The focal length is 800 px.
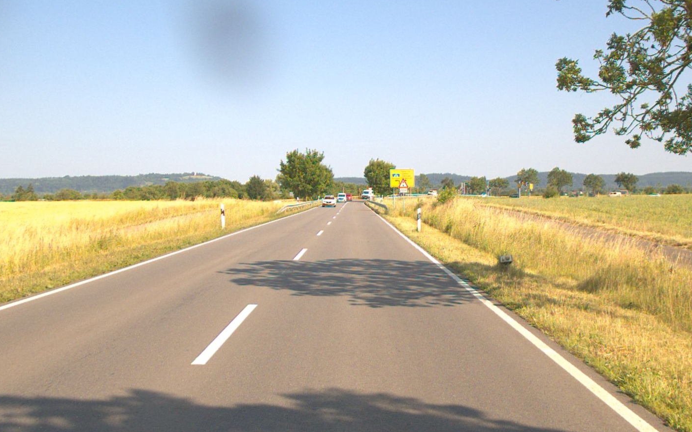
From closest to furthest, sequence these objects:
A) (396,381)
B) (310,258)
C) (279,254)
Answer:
(396,381)
(310,258)
(279,254)

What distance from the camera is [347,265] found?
17.9 m

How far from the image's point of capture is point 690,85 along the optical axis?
1345cm

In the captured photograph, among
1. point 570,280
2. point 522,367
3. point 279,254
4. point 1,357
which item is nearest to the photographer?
point 522,367

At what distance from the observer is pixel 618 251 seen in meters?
16.4

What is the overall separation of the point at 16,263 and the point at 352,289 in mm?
7907

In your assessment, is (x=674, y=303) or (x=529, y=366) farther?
(x=674, y=303)

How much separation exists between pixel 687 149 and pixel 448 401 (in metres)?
9.58

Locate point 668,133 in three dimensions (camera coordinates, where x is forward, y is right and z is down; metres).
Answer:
(13.06, 5.37, -1.31)

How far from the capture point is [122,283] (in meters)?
14.2

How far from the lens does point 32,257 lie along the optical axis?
17.9 meters

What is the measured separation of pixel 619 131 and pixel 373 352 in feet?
24.2

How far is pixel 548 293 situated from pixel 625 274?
3.07 meters

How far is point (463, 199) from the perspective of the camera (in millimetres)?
46465

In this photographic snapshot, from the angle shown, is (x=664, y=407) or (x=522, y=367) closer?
(x=664, y=407)

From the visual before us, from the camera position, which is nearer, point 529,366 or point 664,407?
point 664,407

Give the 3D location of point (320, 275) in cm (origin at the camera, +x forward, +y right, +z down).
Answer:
(1555, -48, 111)

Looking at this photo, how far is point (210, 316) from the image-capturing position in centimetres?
1021

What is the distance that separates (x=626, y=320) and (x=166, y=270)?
31.2 feet

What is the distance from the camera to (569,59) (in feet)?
34.9

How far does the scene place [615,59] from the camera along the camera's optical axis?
39.0ft

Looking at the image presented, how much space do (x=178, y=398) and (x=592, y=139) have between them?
29.0 feet

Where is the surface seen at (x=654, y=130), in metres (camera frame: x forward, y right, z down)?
(13.20, 5.21, -1.37)
